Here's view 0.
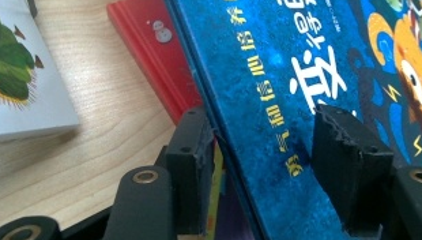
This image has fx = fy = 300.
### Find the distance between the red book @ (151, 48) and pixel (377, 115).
About 0.14 m, straight-line.

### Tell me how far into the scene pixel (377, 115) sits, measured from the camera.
Depth: 0.16 m.

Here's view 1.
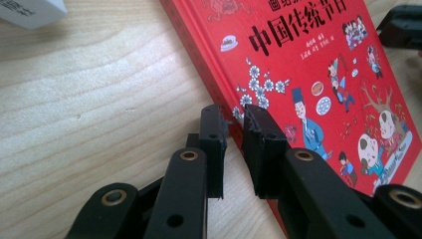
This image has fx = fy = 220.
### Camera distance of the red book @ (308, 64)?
0.14 m from the camera.

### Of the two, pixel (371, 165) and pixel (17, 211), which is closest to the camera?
Pixel (17, 211) is closest.

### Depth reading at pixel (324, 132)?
Depth: 0.14 m.

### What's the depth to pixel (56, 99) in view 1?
Its depth is about 0.08 m.

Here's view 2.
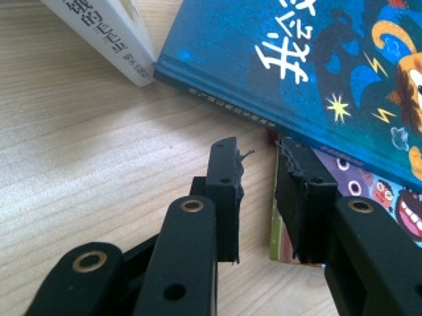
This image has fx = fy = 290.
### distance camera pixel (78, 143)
0.14 m or so.

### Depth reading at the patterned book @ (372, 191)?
0.16 m from the camera.

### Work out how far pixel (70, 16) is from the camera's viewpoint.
Its depth is about 0.09 m.

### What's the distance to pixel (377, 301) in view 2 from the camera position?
About 0.05 m from the camera.

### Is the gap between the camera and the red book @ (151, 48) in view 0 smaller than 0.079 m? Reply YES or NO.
NO.

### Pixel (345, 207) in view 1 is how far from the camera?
Roughly 0.05 m from the viewpoint.

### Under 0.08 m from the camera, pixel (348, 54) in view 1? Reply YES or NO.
NO.

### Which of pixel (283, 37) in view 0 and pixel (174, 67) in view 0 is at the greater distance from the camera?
It would be pixel (174, 67) in view 0.

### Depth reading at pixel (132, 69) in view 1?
About 0.10 m.

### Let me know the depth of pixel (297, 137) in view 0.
Around 0.11 m.

